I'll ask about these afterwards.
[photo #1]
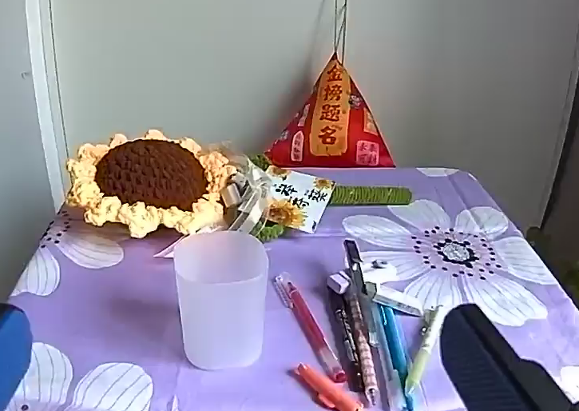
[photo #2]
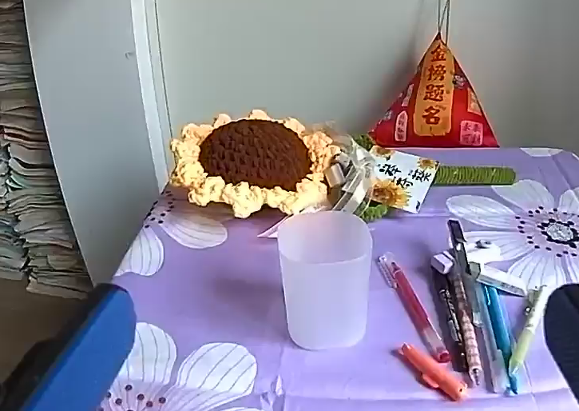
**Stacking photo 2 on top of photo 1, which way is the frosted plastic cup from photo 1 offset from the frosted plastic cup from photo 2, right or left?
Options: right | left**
left

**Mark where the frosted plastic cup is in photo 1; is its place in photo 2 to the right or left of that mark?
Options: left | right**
right

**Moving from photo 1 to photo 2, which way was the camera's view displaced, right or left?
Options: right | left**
left

